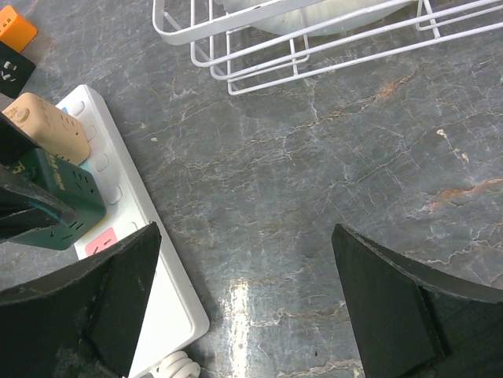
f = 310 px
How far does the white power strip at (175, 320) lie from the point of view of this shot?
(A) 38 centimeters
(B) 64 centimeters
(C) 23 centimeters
C
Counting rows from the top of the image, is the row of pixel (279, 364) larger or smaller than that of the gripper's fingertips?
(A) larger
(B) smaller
A
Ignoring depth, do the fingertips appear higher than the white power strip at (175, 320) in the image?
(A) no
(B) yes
B
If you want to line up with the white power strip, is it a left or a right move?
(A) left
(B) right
A
